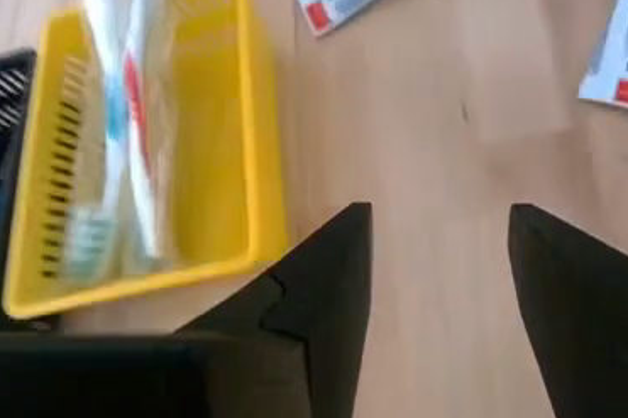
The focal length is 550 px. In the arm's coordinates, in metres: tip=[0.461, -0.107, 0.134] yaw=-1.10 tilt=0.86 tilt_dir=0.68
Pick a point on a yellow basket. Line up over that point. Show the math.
Yellow basket: at (229, 227)
Where the gripper would land: (497, 333)
Error right in the image ≈ -0.126 m
Error up in the image ≈ 0.054 m
Image right, in the arm's axes = (cos(yaw), sin(yaw)) = (cos(-1.10), sin(-1.10)) = (0.454, -0.891)
Image up, in the arm's axes = (-sin(yaw), cos(yaw)) = (0.891, 0.454)
Move = error right · image right + error up · image up = -0.126 · (0.454, -0.891) + 0.054 · (0.891, 0.454) = (-0.009, 0.137) m
Goal = tip + move = (0.461, -0.107) + (-0.009, 0.137) = (0.452, 0.030) m
Length of the move = √((-0.009)² + 0.137²) = 0.137 m
Lined up before the move (within 0.02 m)? 0.137 ≥ 0.02, so no
